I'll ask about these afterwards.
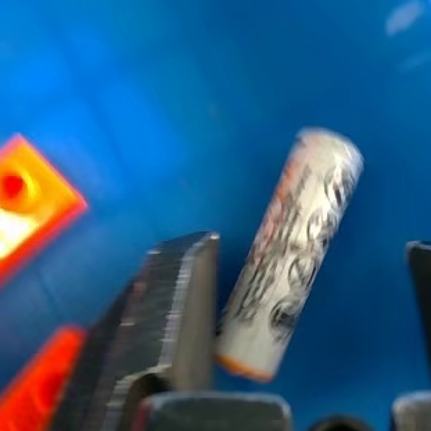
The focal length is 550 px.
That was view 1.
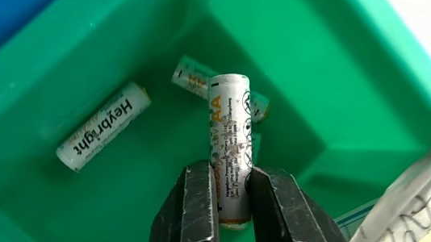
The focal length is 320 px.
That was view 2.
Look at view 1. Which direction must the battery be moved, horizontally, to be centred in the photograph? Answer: left
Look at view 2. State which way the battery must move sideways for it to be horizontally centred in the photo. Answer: right
